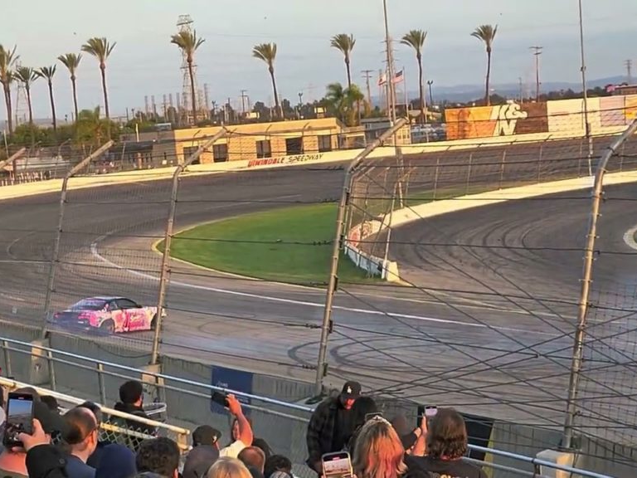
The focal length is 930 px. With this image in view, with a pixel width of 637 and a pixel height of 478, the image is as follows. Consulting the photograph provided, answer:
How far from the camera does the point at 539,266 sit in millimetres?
21725

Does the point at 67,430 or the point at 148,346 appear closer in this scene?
the point at 67,430

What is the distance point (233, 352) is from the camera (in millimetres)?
16294

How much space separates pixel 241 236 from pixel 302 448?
24.1 metres

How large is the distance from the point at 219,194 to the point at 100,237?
13286mm

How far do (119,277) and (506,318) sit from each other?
11.4m

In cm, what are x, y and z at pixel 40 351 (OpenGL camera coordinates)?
(-343, -139, -1159)

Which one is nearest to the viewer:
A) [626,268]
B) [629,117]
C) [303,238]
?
[626,268]

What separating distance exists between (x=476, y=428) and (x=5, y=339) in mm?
6246

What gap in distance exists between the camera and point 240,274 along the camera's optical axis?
80.2ft

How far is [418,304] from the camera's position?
63.4ft

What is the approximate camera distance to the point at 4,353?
1214 centimetres

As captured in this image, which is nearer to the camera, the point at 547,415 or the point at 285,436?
the point at 285,436

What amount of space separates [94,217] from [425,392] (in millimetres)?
28276

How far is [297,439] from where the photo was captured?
8.30 m

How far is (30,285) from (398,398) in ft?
61.0

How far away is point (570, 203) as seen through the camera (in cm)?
3284

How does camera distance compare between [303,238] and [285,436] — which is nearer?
[285,436]

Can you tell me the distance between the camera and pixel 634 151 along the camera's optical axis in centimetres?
3144

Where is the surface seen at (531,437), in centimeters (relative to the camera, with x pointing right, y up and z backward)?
(161, -150, -696)

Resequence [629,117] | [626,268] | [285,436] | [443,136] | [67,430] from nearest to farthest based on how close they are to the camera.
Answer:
[67,430], [285,436], [626,268], [629,117], [443,136]

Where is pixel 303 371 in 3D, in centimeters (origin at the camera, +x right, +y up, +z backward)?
(-22, -205, -1440)

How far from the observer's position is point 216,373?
9.48 metres
